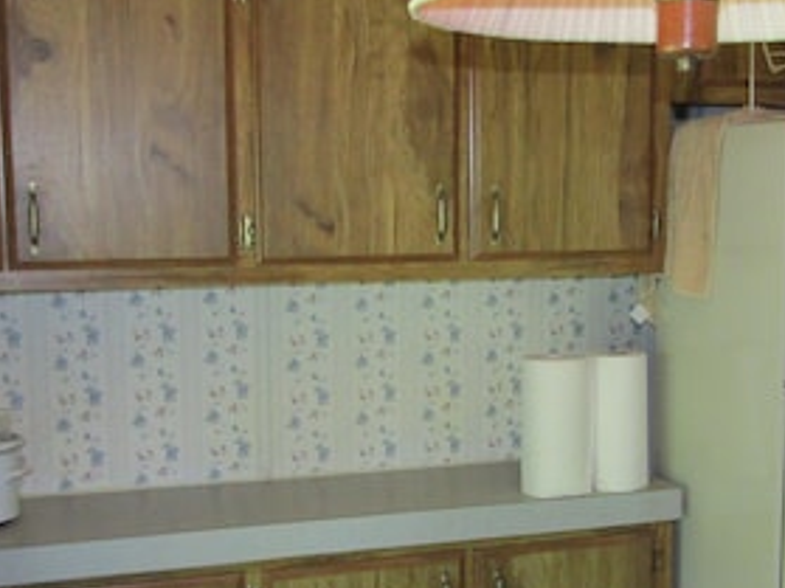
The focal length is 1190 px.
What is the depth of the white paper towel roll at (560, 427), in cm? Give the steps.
Edge pixels: (556, 356), (556, 498)
True size ≈ 32.6 cm
Apparent size = 498 − 356 = 142 px
Depth = focal length × true size ÷ apparent size = 1190 × 32.6 ÷ 142 = 273.2 cm
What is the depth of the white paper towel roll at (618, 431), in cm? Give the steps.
Edge pixels: (621, 353), (620, 492)
True size ≈ 32.7 cm
Apparent size = √((621 − 620)² + (492 − 353)²) = 139 px
Depth = focal length × true size ÷ apparent size = 1190 × 32.7 ÷ 139 = 279.9 cm
